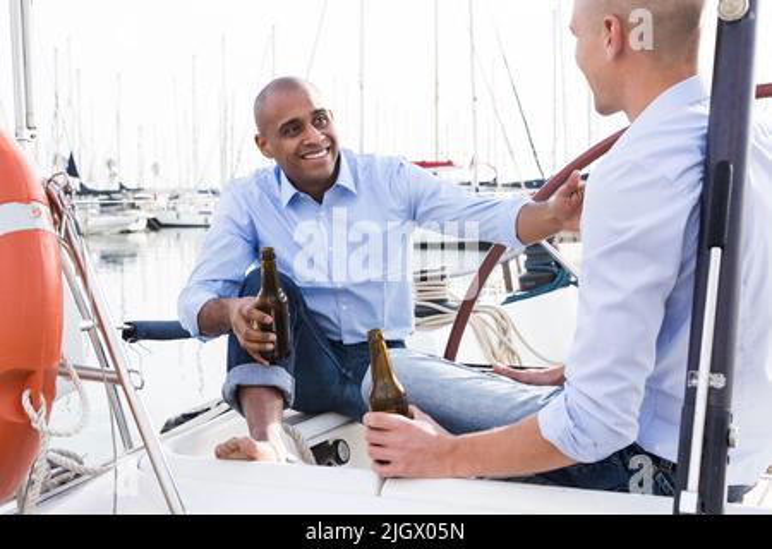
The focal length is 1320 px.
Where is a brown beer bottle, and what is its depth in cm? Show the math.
Position in the image: (275, 307)
Edges: (266, 247), (282, 359)
Size in the image = √((282 - 266)² + (359 - 247)²) = 113 px
Actual size ≈ 22.0 cm
Depth = focal length · actual size / size in the image = 1320 · 22.0 / 113 = 257.0 cm
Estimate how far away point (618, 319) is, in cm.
177.7
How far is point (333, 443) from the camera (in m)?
2.664
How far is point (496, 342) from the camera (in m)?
3.720
